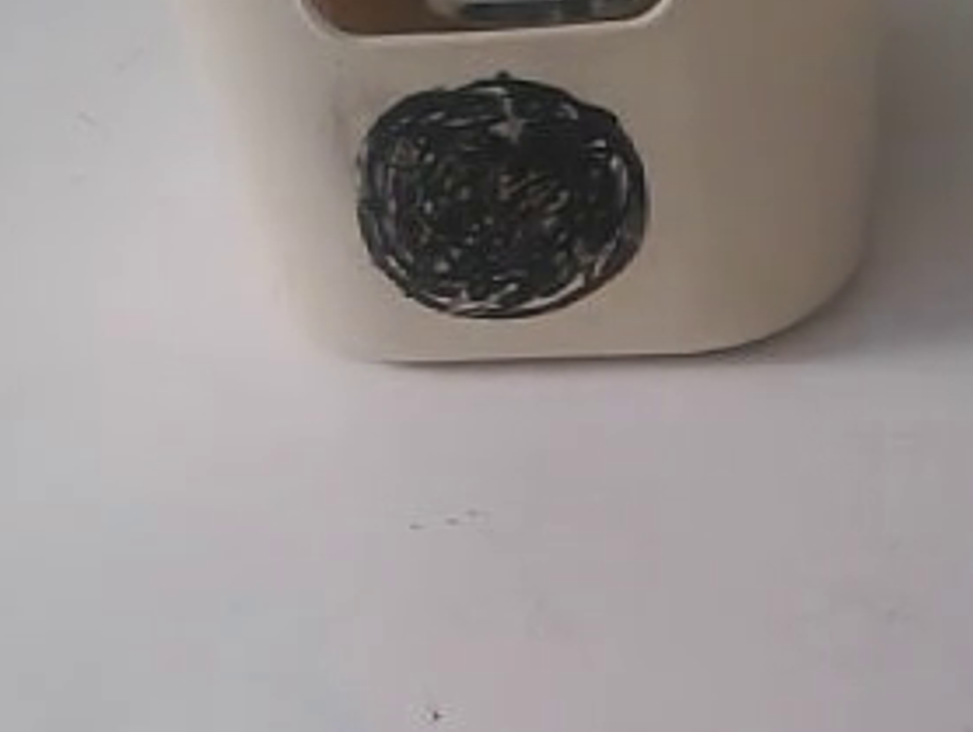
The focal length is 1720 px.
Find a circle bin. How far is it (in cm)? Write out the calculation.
Position in the image: (530, 43)
Edges: (190, 54), (876, 54)
Apparent span = 876 - 190 = 686 px
Actual span: about 15.5 cm
Distance = focal length * actual span / apparent span = 1720 * 15.5 / 686 = 38.9 cm
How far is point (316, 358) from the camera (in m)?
0.447
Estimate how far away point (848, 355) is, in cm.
42.1
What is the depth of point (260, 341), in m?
0.456
